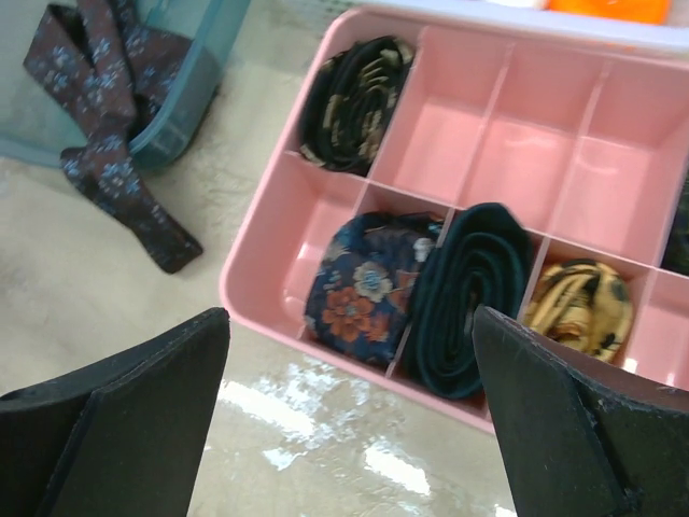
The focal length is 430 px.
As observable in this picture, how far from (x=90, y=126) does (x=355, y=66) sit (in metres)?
0.284

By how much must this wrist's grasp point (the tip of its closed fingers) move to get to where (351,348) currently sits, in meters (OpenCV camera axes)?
(0.000, 0.034, 0.113)

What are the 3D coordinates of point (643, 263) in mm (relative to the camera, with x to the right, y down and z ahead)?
(172, -1, 248)

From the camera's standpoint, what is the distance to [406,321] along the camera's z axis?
0.252 m

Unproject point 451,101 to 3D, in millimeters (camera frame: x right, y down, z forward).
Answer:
(80, -133, 344)

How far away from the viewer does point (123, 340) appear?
375mm

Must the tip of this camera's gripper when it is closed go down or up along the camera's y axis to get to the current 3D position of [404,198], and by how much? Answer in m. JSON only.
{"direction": "up", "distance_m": 0.063}

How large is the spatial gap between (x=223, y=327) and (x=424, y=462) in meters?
0.222

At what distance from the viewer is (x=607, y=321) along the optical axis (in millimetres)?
233

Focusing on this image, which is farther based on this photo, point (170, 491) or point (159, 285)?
point (159, 285)

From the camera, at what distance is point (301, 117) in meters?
0.289

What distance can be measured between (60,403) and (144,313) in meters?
0.340

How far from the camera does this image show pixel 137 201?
1.051ft

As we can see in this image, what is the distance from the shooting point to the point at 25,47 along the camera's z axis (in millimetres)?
478

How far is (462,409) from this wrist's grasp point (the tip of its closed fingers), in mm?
118

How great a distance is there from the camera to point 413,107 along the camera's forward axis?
32.3cm

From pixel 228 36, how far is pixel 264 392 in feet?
1.029

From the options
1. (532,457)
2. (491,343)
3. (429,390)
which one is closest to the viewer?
(532,457)

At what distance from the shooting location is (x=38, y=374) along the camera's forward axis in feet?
1.269

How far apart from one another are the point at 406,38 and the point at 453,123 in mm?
80

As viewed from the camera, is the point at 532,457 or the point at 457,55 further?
the point at 457,55

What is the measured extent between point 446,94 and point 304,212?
0.488ft

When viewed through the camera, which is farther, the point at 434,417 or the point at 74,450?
the point at 434,417

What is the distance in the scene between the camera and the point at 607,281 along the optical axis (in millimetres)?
236

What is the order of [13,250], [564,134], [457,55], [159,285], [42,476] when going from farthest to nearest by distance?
1. [13,250]
2. [159,285]
3. [564,134]
4. [457,55]
5. [42,476]

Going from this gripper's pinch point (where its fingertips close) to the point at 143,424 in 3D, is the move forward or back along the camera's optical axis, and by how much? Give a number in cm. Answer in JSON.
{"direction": "back", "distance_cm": 5.9}

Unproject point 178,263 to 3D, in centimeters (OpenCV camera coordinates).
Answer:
(-14.8, -0.2, 35.8)
